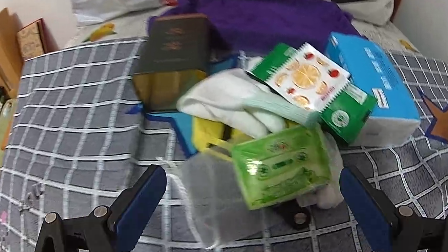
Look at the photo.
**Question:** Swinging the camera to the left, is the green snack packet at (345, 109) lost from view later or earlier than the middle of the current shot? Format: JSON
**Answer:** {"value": "earlier"}

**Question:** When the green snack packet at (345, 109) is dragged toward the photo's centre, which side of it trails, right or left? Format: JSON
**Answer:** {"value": "right"}

